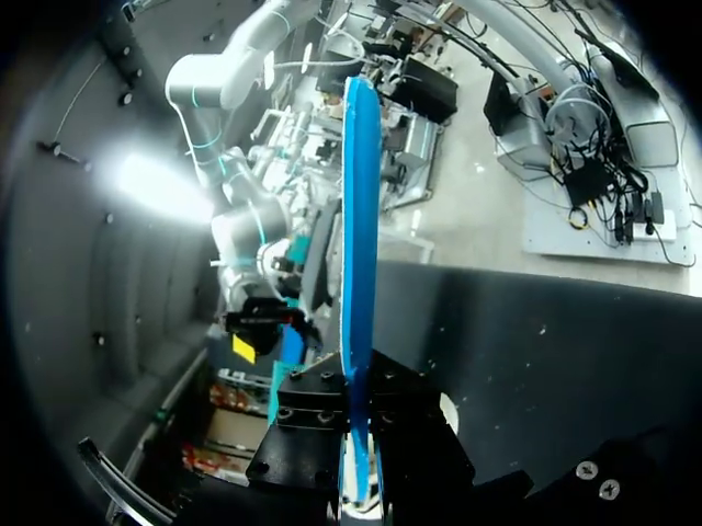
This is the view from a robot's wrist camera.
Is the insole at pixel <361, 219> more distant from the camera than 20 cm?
Nope

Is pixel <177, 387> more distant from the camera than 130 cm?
Yep

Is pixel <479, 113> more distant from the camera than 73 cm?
Yep

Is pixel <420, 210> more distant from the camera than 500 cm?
Nope

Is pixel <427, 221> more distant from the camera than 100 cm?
Yep

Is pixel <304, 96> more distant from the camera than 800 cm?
Nope

